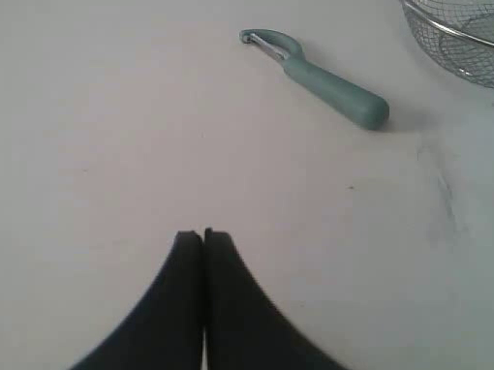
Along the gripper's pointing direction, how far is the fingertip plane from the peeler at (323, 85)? I'd say 25.8 cm.
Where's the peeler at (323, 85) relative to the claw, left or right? The answer is right.
